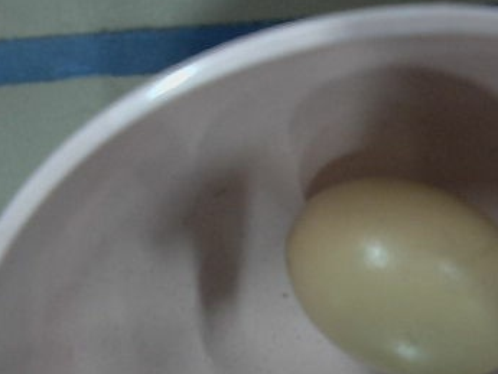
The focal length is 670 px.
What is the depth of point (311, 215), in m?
0.14
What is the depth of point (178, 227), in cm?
15.5
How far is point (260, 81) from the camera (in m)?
0.13
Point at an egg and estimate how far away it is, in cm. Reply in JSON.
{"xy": [402, 272], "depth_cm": 13.7}
